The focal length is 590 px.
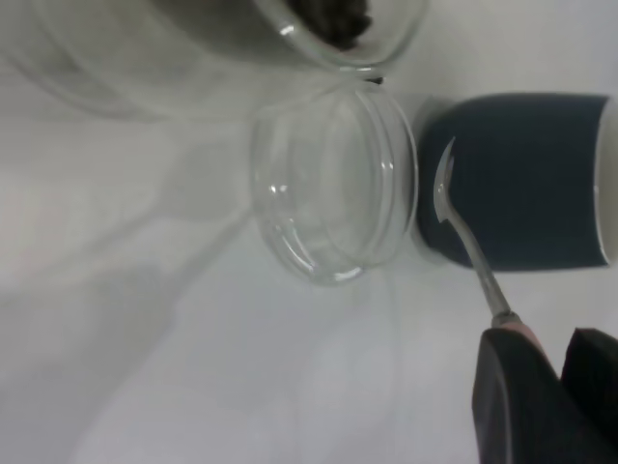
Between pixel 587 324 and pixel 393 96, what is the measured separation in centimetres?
40.7

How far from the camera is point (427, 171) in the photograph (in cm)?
30.6

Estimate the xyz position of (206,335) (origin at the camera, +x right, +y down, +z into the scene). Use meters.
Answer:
(-0.039, 0.034, 0.210)

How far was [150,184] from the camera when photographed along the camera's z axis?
7.49 inches

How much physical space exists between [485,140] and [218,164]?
0.140 meters

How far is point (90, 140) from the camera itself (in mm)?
174

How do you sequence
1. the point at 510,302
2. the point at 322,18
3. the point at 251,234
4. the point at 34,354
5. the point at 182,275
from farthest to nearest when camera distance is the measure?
the point at 510,302 → the point at 251,234 → the point at 182,275 → the point at 34,354 → the point at 322,18

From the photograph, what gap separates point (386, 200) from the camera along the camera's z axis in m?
0.299

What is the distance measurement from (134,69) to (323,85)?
0.312ft

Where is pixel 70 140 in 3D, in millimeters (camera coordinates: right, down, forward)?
(-70, -28, 170)

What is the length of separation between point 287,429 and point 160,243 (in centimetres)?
10.2

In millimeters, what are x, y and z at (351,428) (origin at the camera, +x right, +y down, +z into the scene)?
(17, 91, 284)

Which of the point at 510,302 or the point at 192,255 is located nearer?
the point at 192,255

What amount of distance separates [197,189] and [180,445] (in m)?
0.088

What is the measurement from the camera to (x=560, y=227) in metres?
0.269

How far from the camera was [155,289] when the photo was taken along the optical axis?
19.3cm

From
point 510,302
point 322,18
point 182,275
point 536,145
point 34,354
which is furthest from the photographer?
point 510,302

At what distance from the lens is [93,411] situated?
17.7cm

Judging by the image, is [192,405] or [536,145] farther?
[536,145]

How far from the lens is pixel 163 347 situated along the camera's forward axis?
7.73 inches

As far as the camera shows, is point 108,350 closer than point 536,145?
Yes

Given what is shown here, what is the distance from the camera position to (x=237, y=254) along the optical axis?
0.724 ft

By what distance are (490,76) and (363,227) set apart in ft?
0.577
